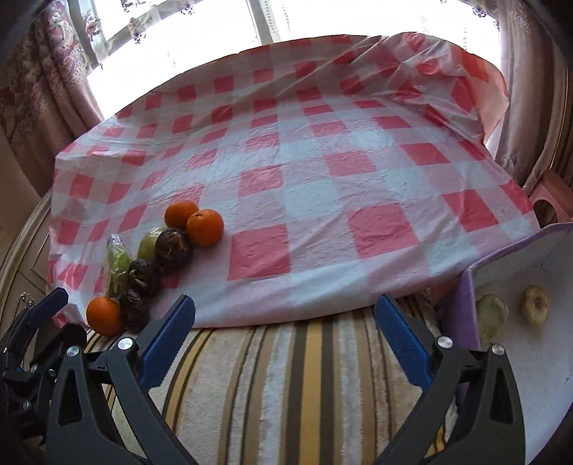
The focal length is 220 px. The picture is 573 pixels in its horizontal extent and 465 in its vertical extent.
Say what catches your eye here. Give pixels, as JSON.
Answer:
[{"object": "purple-edged box", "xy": [519, 247]}]

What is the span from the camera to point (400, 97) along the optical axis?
357mm

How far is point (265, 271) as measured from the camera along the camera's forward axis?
0.18m

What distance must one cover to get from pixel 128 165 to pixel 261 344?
0.52 meters

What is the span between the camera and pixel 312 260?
18.1 centimetres

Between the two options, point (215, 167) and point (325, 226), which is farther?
point (215, 167)

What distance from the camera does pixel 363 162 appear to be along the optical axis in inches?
9.94

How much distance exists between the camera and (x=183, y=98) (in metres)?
0.49

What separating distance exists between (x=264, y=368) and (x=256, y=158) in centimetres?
27.6

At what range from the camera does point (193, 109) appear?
0.49 m

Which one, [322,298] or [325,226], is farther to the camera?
[325,226]

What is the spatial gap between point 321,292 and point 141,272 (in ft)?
0.55

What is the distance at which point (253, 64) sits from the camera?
470 mm

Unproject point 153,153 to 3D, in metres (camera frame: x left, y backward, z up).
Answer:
(0.331, -0.456, 0.205)

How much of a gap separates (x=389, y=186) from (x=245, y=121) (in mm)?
365

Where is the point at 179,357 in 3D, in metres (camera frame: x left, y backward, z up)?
(0.080, -0.134, -0.092)

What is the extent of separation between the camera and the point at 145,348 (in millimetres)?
62

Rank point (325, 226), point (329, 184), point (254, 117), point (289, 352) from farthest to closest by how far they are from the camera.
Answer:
point (254, 117) > point (329, 184) > point (325, 226) > point (289, 352)
